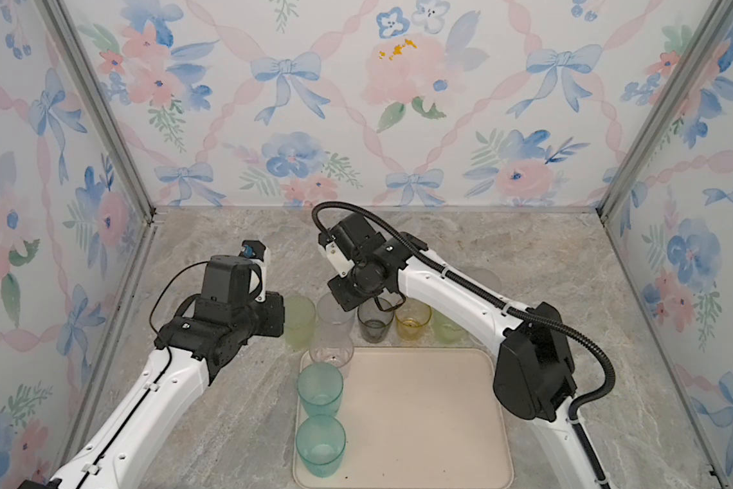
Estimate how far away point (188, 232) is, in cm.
120.9
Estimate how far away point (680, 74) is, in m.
0.976
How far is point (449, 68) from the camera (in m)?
1.002
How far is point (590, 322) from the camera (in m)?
1.039
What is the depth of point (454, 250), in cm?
116.5
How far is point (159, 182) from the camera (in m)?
1.218
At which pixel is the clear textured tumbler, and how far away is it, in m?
(335, 347), 0.956 m
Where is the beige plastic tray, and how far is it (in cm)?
(433, 421), 89.0 cm
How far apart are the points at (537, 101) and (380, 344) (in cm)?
63.3
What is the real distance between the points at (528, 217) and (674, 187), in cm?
31.8
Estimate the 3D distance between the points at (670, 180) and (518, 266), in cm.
36.9
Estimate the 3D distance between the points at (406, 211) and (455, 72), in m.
0.374
